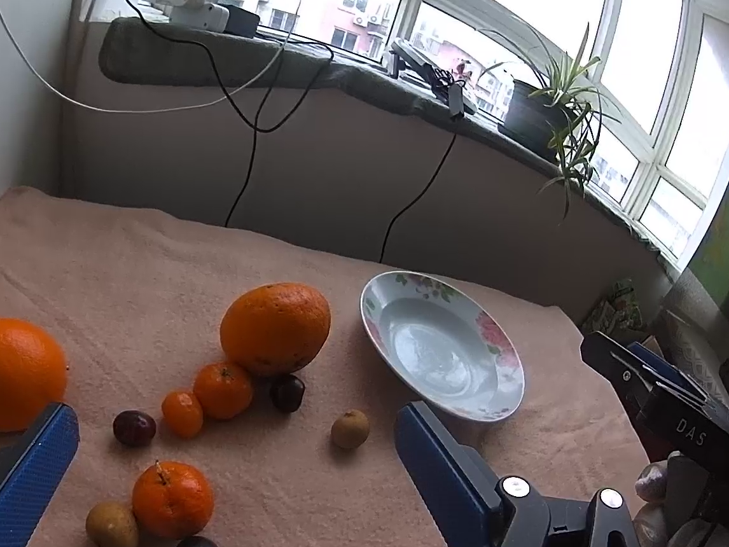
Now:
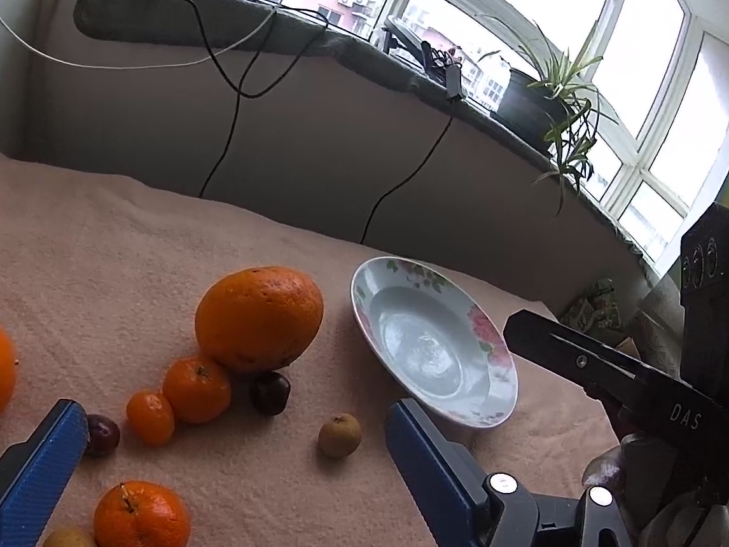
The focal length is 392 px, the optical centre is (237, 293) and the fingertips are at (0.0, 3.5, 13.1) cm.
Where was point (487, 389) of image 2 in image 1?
[495, 388]
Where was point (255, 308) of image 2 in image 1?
[268, 318]
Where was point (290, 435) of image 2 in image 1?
[306, 429]
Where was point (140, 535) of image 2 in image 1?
[170, 503]
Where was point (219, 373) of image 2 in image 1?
[241, 375]
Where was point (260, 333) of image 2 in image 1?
[273, 339]
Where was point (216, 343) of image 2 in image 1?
[238, 350]
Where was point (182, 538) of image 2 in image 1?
[206, 508]
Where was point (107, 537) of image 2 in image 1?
[143, 505]
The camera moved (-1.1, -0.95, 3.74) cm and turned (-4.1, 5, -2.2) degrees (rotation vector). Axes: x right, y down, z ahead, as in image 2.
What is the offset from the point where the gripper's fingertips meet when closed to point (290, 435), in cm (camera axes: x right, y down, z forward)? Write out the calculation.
In image 1: (306, 429)
Lens distortion: small
Without the rotation = (306, 429) rotated by (4.1, -5, 2.2) degrees = (266, 399)
Shift in y = 399 - 435 = -36 px
Pixels from centre = 399 - 293 = 106 px
Depth = (focal length * move down - pixels from centre * move ahead) / shift = (392 * (-0.95) - 106 * 3.74) / (-36) = (-372.4 - 396.44) / (-36) = -768.84 / (-36) = 21.4 cm
Right of the camera ≈ 3.1 cm
Down from the camera ≈ 8.1 cm
Offset = (right, down, depth) - fingertips = (3.1, 8.1, 21.4) - (0.0, 3.5, 13.1) = (3.1, 4.6, 8.3) cm
Is that point where the fingertips would close? no
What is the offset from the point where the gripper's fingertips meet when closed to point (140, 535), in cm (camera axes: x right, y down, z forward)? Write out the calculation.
In image 1: (170, 503)
Lens distortion: too large to triangulate
Depth by eye ≈ 12.8 cm
Right of the camera ≈ -3.8 cm
Down from the camera ≈ 9.4 cm
Offset = (right, down, depth) - fingertips = (-3.8, 9.4, 12.8) - (0.0, 3.5, 13.1) = (-3.8, 5.9, -0.3) cm
Is that point where the fingertips would close? no
